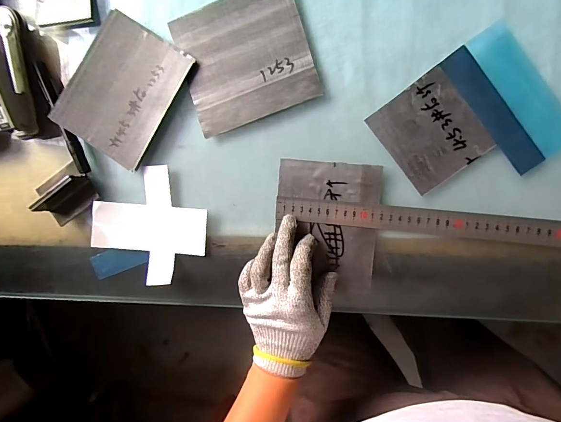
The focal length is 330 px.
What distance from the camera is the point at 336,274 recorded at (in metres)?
0.367

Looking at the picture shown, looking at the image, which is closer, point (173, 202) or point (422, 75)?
point (422, 75)

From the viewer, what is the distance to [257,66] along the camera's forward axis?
15.00 inches

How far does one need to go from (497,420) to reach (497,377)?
6.31 inches

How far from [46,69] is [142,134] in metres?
0.145

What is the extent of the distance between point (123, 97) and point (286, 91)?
193 mm

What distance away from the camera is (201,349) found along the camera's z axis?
1298 millimetres

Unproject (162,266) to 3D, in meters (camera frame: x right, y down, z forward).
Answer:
(-0.142, 0.067, 0.406)

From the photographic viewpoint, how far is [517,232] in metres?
0.336

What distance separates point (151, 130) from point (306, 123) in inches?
7.18

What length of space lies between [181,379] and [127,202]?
3.903 ft

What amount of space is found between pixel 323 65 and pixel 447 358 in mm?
510

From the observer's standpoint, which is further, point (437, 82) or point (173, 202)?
point (173, 202)

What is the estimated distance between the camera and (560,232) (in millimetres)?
327

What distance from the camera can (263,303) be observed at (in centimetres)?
35.6

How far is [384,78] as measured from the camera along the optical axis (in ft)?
1.196

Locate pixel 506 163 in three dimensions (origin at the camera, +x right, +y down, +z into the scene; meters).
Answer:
(0.238, -0.049, 0.339)

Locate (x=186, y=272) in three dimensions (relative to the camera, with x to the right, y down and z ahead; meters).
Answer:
(-0.115, 0.076, 0.410)

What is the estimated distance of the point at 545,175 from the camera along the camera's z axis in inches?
13.19

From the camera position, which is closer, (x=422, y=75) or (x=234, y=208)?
(x=422, y=75)

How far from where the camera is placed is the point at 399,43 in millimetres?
361
